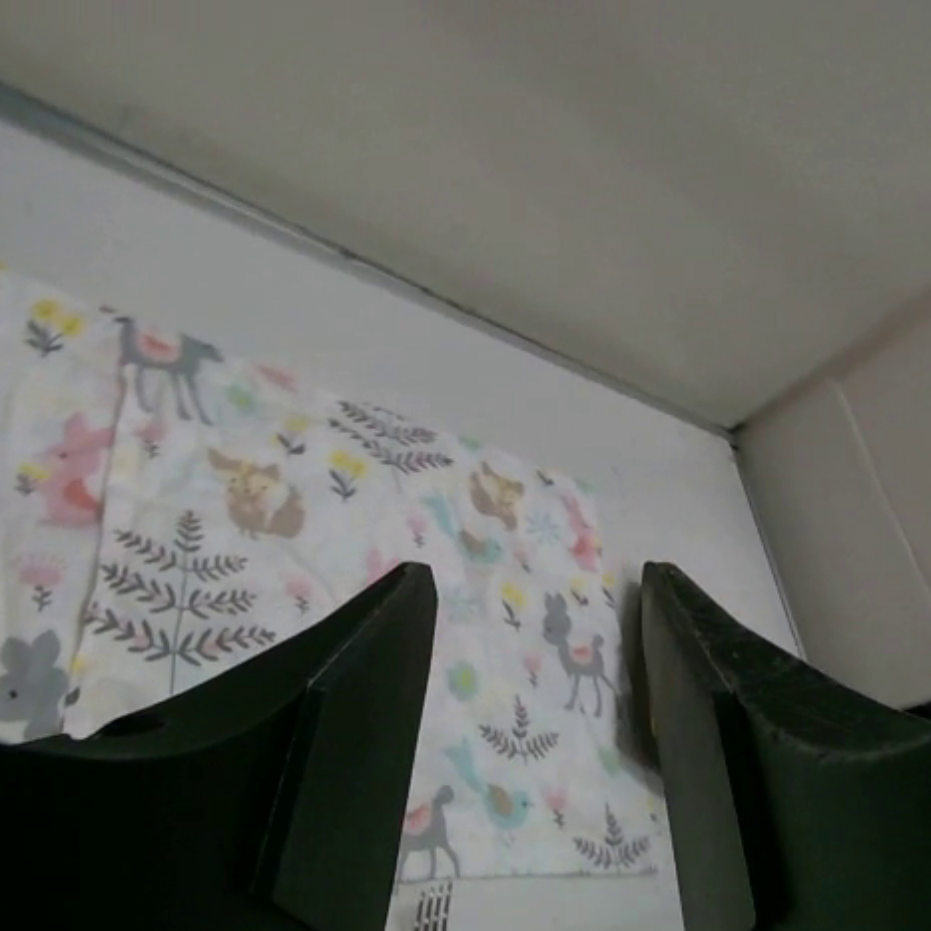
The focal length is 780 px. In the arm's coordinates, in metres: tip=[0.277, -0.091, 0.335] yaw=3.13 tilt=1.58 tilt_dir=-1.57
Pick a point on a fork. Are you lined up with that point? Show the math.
Fork: at (435, 898)
Where the gripper would land, going straight down: (49, 883)
Error right in the image ≈ 0.203 m
Error up in the image ≈ 0.024 m
Image right, in the arm's axes = (cos(yaw), sin(yaw)) = (cos(3.13), sin(3.13)) = (-1.000, 0.012)
Image up, in the arm's axes = (-sin(yaw), cos(yaw)) = (-0.012, -1.000)
Move = error right × image right + error up × image up = 0.203 × (-1.000, 0.012) + 0.024 × (-0.012, -1.000) = (-0.203, -0.022) m
New position = tip + move = (0.277, -0.091) + (-0.203, -0.022) = (0.074, -0.113) m
Length of the move = √((-0.203)² + (-0.022)²) = 0.204 m
Lined up (within 0.02 m)? 0.204 ≥ 0.02, so no
